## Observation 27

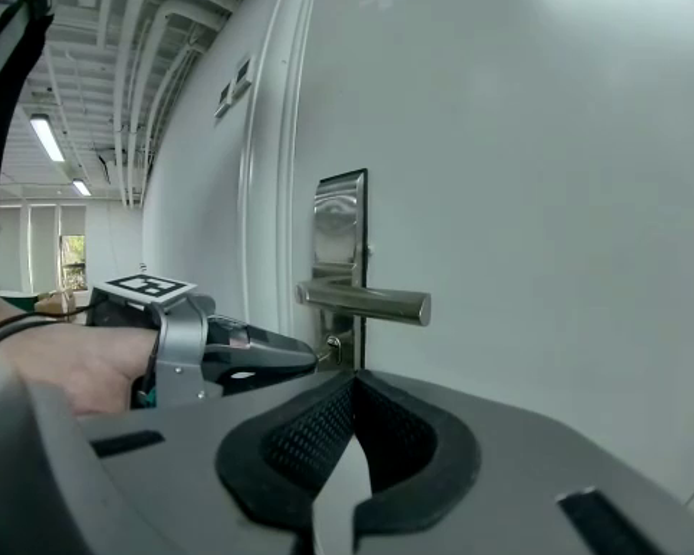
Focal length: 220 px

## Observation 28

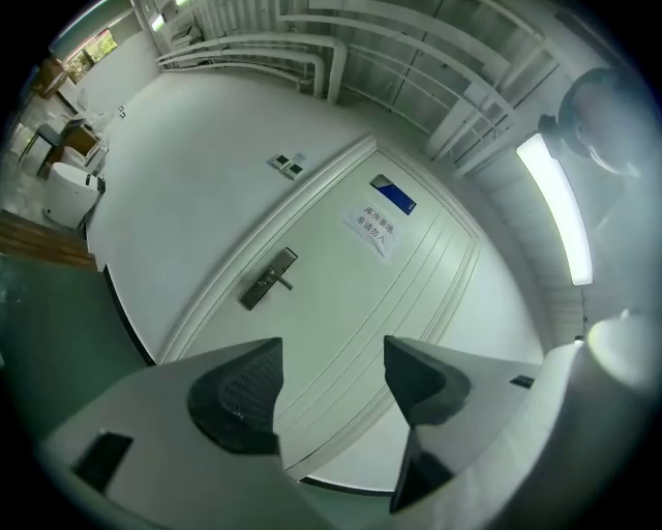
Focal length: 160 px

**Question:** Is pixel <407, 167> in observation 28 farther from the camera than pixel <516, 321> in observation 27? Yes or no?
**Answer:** Yes

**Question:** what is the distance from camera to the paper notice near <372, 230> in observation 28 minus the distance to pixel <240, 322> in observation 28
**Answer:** Roughly 146 millimeters

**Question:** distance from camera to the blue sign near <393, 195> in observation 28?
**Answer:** Roughly 821 millimeters

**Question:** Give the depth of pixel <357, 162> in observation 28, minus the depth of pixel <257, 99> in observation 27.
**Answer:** 537 millimeters

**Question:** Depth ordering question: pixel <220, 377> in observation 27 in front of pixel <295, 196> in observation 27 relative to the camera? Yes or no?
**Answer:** Yes

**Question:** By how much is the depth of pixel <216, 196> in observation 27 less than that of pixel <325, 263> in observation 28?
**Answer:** 241 millimeters

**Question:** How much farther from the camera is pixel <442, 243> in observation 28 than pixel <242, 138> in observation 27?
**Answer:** 435 millimeters

